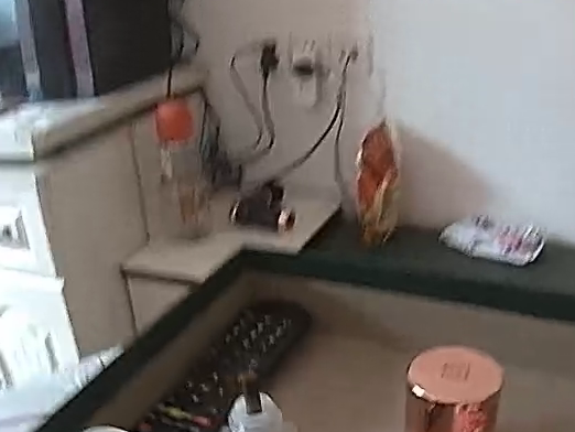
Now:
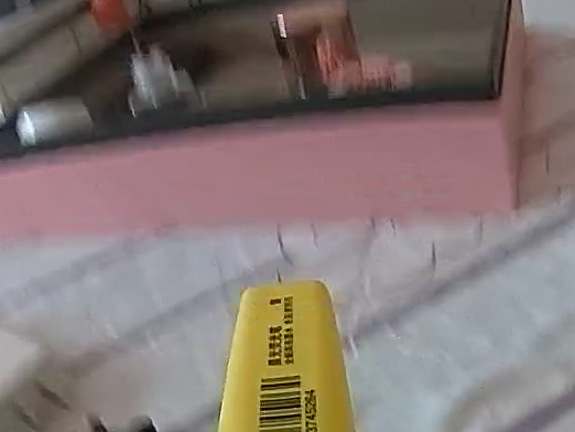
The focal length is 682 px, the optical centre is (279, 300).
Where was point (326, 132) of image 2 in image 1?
out of view
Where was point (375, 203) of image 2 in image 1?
out of view
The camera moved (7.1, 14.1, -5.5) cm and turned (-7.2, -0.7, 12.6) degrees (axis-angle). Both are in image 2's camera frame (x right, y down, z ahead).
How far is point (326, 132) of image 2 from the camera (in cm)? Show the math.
Match in image 1: out of view, so can't triangulate
Depth ≈ 25.7 cm
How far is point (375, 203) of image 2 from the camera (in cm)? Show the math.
Match in image 1: out of view, so can't triangulate
Depth ≈ 26.9 cm
